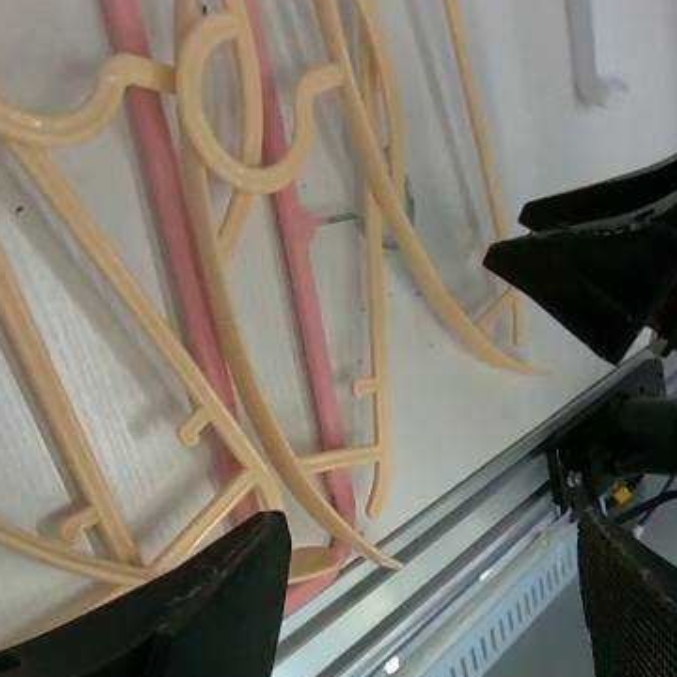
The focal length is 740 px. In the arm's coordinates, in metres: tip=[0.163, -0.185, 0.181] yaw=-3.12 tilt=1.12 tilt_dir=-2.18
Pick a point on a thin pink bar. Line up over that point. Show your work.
Thin pink bar: at (151, 115)
Going straight down, the gripper lands at: (53, 472)
Offset right in the picture ≈ 0.036 m
Offset up in the picture ≈ 0.132 m
Picture right, in the arm's axes = (cos(yaw), sin(yaw)) = (cos(-3.12), sin(-3.12)) = (-1.000, -0.022)
Picture up, in the arm's axes = (-sin(yaw), cos(yaw)) = (0.022, -1.000)
Move = offset right × picture right + offset up × picture up = 0.036 × (-1.000, -0.022) + 0.132 × (0.022, -1.000) = (-0.033, -0.133) m
Target = tip + move = (0.163, -0.185) + (-0.033, -0.133) = (0.130, -0.318) m
Length of the move = √((-0.033)² + (-0.133)²) = 0.137 m
Lined up before the move (within 0.02 m)? 0.137 ≥ 0.02, so no
